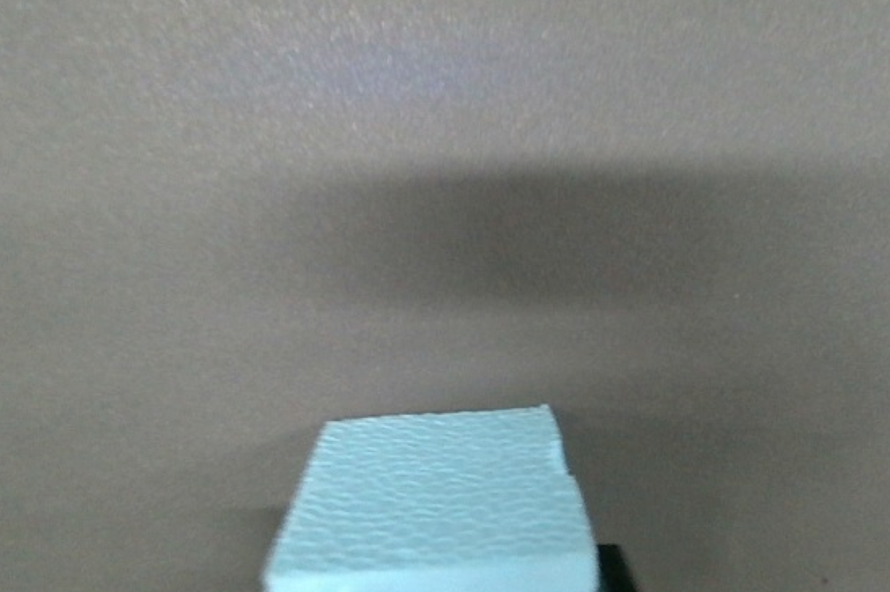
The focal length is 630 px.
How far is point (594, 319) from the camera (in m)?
0.152
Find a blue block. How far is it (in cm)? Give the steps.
Position in the image: (430, 576)
Endpoints: (266, 576), (596, 576)
Span in the image = 596 - 266 = 330 px
True span ≈ 5.4 cm
Distance = focal length * true span / span in the image = 630 * 5.4 / 330 = 10.3 cm
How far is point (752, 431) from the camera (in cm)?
16.5
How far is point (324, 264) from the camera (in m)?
0.144
